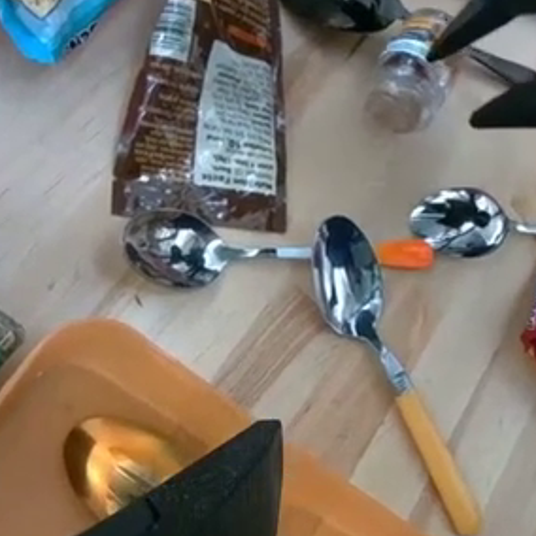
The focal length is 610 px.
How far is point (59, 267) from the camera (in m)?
0.241
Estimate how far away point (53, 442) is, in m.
0.235
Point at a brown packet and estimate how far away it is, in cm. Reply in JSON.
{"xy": [199, 163], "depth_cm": 27.1}
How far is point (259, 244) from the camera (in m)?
0.290
